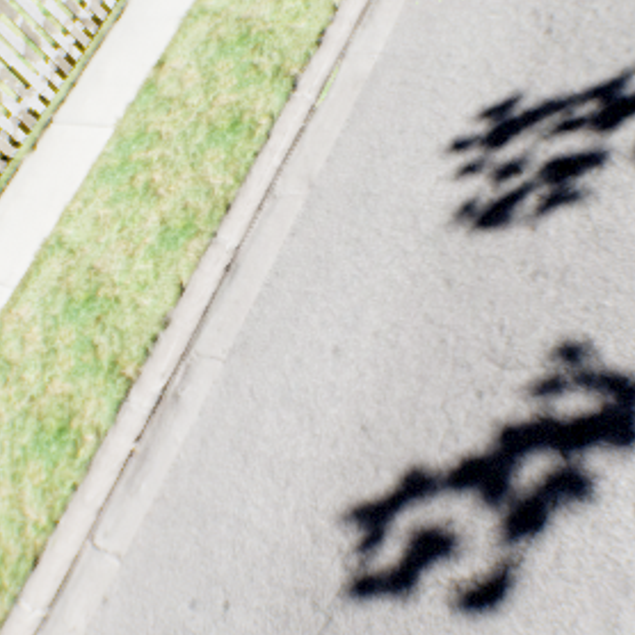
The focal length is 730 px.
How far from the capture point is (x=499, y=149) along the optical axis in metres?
4.52

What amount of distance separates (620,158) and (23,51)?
5957 millimetres

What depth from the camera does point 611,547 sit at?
327 centimetres

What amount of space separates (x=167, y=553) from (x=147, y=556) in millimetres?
151

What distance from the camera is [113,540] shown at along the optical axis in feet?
14.8

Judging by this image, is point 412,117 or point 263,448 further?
point 412,117

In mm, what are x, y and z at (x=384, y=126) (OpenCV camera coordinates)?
(459, -1352, 5088)

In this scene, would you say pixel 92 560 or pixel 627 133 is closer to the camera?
pixel 627 133

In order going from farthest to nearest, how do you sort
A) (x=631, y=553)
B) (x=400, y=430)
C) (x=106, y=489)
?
(x=106, y=489), (x=400, y=430), (x=631, y=553)

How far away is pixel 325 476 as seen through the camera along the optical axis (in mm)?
4046

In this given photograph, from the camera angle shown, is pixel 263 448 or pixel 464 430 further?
pixel 263 448

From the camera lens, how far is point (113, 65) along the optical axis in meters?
7.20

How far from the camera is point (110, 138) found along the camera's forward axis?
257 inches

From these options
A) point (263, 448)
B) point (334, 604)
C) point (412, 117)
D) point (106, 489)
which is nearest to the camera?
point (334, 604)

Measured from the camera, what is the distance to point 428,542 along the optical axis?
3.63 metres

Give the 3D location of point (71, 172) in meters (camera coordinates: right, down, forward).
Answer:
(-2.31, -1.37, 6.59)

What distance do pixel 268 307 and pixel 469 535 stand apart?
1956 mm

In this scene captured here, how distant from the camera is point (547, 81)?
459 cm

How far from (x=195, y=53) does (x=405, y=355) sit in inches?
154

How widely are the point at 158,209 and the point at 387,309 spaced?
2279mm

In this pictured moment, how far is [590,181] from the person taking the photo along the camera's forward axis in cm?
412

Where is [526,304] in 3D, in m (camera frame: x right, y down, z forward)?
(1.09, -0.08, 3.96)

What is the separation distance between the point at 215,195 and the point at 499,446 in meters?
2.86
